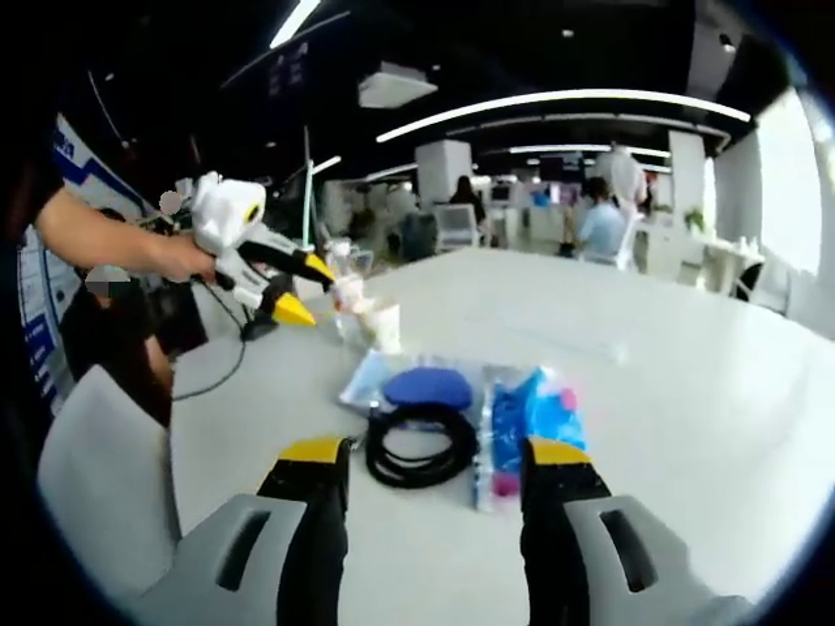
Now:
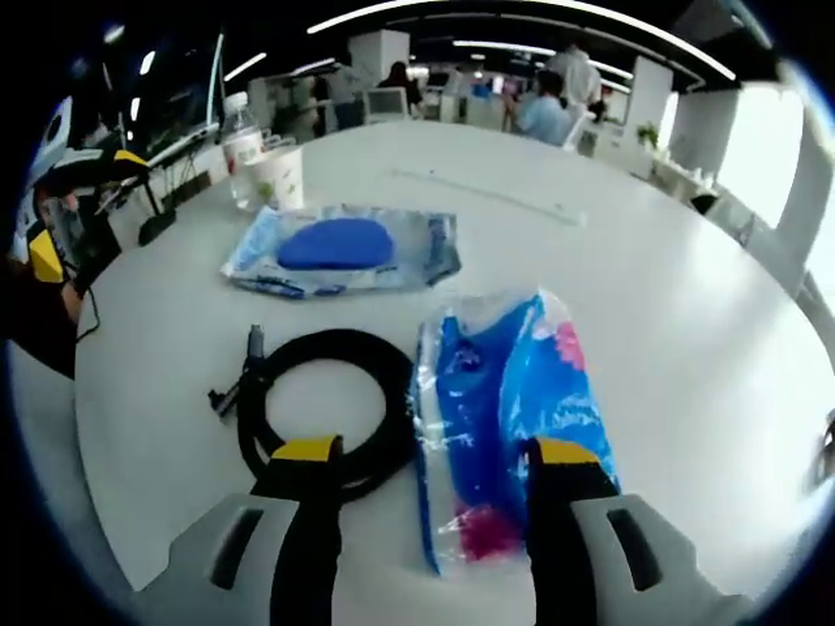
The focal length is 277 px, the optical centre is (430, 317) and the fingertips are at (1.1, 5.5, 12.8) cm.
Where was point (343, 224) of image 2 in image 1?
[434, 373]
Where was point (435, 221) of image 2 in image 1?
[503, 370]
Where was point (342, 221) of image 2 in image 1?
[433, 369]
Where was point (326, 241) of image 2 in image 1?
[422, 386]
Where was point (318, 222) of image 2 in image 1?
[415, 368]
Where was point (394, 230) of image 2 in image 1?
[471, 377]
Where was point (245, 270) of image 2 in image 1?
[360, 401]
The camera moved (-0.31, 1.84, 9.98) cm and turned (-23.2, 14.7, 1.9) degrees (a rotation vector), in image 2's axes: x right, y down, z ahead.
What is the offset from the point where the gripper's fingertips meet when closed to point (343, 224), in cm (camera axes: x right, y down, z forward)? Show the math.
Match in image 1: (434, 373)
Lens distortion: too large to triangulate
Depth by eye ≈ 24.4 cm
Right of the camera ≈ -8.3 cm
Down from the camera ≈ -8.8 cm
Offset = (right, down, depth) - fingertips = (-8.3, -8.8, 24.4) - (1.1, 5.5, 12.8) = (-9.4, -14.3, 11.6) cm
Between the fingers? no
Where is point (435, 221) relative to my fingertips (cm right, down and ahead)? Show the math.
Match in image 1: (503, 370)
Lens distortion: too large to triangulate
Depth by eye ≈ 24.4 cm
Right of the camera ≈ 0.4 cm
Down from the camera ≈ -8.9 cm
Offset = (right, down, depth) - fingertips = (0.4, -8.9, 24.4) - (1.1, 5.5, 12.8) = (-0.7, -14.4, 11.6) cm
Between the fingers? no
